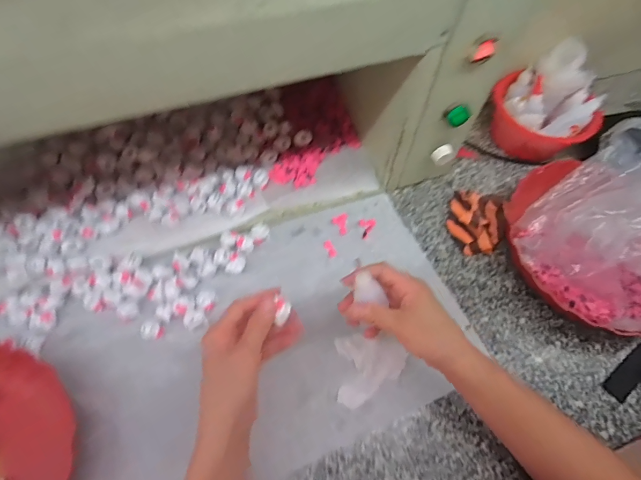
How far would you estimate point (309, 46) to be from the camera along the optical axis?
0.279m

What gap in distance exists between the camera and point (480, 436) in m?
0.398

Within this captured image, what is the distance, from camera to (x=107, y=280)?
452 mm

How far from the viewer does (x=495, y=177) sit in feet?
1.863

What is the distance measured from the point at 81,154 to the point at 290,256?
300mm

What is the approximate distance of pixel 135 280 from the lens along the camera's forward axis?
1.488ft

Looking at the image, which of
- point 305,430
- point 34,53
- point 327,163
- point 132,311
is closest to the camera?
point 34,53

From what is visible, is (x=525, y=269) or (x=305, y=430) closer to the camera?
(x=305, y=430)

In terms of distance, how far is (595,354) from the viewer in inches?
17.57

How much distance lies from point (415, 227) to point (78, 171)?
18.31 inches

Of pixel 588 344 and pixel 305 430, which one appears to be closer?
pixel 305 430

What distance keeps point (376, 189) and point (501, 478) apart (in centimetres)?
37.4

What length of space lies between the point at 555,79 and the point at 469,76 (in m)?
0.243

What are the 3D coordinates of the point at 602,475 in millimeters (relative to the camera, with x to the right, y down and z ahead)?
(250, 210, 324)

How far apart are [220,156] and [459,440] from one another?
0.465m

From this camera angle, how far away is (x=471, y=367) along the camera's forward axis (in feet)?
1.118

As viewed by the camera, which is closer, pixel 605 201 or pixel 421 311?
pixel 421 311

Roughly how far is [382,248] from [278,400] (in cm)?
23.6

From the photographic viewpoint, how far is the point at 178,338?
1.422ft

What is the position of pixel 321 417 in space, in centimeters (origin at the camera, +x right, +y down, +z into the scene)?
(0.0, 19.5, 40.0)

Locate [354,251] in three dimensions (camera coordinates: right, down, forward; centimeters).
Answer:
(4.6, 1.6, 50.0)

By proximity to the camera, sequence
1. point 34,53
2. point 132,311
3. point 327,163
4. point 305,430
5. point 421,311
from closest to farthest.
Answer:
point 34,53 → point 421,311 → point 305,430 → point 132,311 → point 327,163

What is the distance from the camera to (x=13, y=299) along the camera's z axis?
1.460ft
